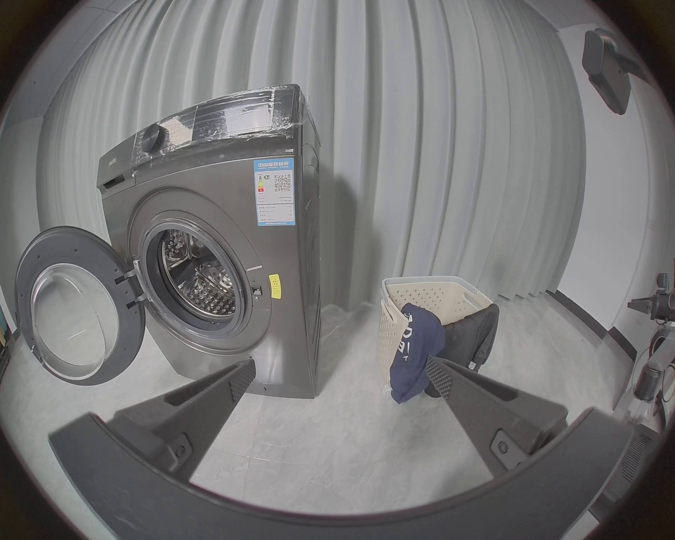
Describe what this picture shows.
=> A fisheye view past two gripper fingers shows a dark grey front-loading washing machine beside a light-coloured basket with dark clothes hanging over its edge, in front of a pale curtain.
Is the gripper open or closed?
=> The gripper is open.
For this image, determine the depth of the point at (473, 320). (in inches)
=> 19.0 in
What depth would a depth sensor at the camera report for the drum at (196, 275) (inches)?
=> 26.1 in
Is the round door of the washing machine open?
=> Yes, it is open.
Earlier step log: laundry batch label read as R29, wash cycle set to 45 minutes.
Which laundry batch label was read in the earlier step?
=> The laundry batch label was R29.
